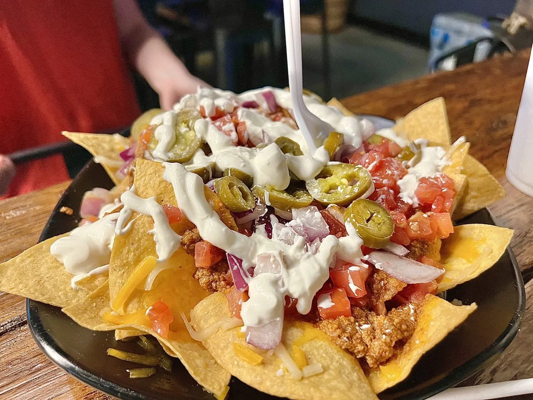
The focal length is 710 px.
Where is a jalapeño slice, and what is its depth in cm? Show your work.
Position in the image: (340, 184)
Edge pixels: (307, 190), (371, 178)
Apparent span = √((371 − 307)² + (190 − 178)²) = 65 px
Actual span ≈ 3.1 cm
Distance = focal length × actual span / apparent span = 710 × 3.1 / 65 = 33.9 cm
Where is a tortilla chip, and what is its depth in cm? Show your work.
Position in the image: (421, 340)
Edge pixels: (374, 390), (474, 303)
Apparent span = √((474 − 374)² + (390 − 303)²) = 133 px
Actual span ≈ 5.4 cm
Distance = focal length × actual span / apparent span = 710 × 5.4 / 133 = 28.8 cm
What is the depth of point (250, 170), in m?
0.34
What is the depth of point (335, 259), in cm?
30.9
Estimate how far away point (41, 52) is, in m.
0.48
